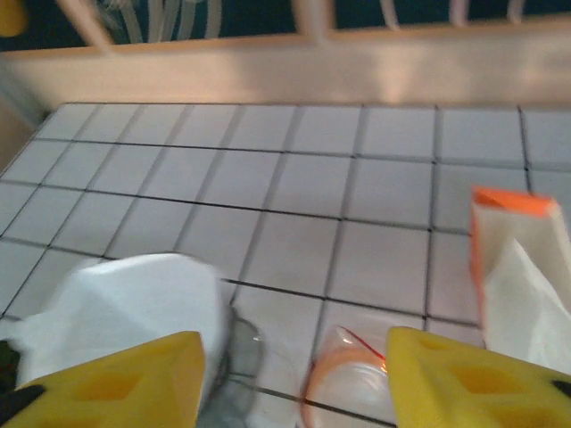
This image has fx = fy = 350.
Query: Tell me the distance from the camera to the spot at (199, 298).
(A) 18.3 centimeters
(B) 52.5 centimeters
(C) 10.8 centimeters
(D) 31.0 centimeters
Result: A
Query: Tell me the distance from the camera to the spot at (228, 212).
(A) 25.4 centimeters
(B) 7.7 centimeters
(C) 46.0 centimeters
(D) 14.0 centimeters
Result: C
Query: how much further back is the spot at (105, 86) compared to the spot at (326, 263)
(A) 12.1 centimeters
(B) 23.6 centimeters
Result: B
